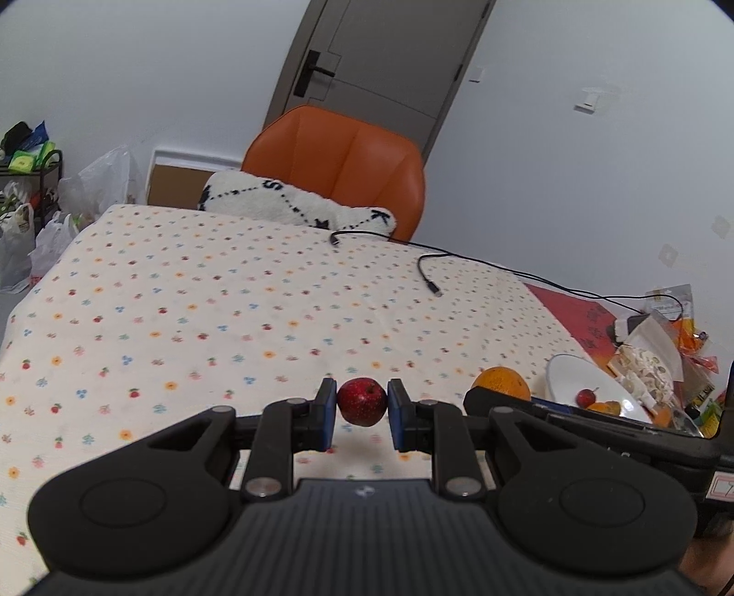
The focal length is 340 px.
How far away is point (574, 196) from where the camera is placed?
97.6cm

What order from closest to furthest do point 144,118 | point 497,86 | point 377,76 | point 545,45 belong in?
point 545,45, point 144,118, point 497,86, point 377,76

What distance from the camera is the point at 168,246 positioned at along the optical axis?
31.5cm

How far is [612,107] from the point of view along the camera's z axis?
31.20 inches

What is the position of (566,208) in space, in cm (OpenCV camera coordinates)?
(70.4, -34.2, 101.0)

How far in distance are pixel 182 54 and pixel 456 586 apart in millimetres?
1718

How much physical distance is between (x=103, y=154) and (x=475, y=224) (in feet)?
5.82

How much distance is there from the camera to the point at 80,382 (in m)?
0.16

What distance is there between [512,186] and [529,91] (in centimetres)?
45.7

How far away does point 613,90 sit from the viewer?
77.1 cm

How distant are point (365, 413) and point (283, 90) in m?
1.59

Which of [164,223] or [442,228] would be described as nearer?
[164,223]

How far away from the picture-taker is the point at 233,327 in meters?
0.26

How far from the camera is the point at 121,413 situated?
159mm

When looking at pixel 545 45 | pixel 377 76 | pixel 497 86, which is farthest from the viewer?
pixel 377 76

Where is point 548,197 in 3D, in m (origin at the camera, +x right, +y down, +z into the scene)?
(0.673, -0.398, 1.077)

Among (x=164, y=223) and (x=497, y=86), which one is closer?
(x=164, y=223)

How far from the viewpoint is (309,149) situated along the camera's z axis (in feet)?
2.71

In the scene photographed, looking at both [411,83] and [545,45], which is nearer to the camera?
[545,45]

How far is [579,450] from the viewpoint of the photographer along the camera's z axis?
0.209 ft

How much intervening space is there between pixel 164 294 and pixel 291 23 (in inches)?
59.89

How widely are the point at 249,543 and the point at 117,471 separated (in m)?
0.04

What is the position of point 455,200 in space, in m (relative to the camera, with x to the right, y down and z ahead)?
(0.432, -0.504, 1.531)
